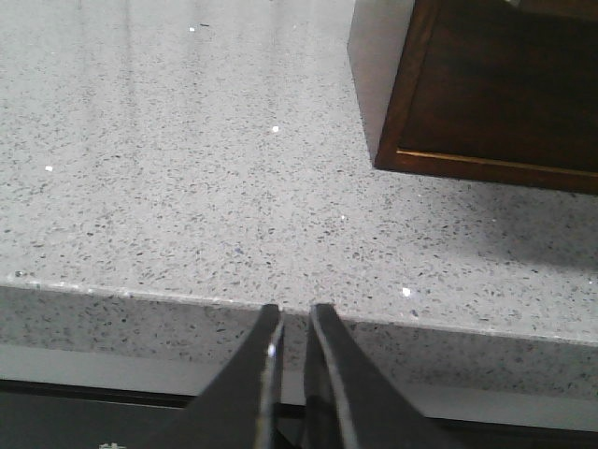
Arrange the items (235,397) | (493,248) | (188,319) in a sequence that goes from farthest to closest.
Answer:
(493,248) > (188,319) > (235,397)

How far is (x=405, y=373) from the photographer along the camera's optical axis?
0.20m

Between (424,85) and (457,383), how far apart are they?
149 mm

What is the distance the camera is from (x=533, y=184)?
0.28 metres

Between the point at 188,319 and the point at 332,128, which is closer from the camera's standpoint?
the point at 188,319

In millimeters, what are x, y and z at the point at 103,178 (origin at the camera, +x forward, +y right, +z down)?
(242, -103, -14)

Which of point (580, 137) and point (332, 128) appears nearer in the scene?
point (580, 137)

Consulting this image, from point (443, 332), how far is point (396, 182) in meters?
0.11

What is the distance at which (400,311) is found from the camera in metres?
0.19

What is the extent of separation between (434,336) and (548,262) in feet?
0.27

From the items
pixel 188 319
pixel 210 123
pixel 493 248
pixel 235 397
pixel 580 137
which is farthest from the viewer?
pixel 210 123

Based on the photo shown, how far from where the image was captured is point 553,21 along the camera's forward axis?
22.6 centimetres

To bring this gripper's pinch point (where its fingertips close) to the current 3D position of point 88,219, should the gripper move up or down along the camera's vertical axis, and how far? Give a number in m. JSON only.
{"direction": "up", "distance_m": 0.027}

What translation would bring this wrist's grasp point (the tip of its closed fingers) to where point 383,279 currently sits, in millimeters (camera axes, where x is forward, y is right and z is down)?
(87, 38, -1)

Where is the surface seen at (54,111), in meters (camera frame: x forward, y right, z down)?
(0.296, -0.156, -0.060)

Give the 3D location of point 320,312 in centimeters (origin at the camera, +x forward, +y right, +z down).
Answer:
(10.7, 0.5, 2.5)

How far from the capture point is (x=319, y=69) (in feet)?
1.38

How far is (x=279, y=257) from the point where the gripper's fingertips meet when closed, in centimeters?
9.2

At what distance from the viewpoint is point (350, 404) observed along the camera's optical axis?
0.235 ft

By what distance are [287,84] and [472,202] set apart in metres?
0.19

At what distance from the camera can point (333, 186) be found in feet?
0.85

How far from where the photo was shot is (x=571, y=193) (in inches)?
11.04

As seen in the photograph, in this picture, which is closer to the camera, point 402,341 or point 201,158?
point 402,341

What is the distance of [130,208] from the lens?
22.4 centimetres

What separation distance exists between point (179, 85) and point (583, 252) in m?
0.29

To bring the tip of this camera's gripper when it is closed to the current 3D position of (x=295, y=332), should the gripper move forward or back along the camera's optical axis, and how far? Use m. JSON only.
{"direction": "forward", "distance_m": 0.073}

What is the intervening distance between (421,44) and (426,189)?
0.262ft
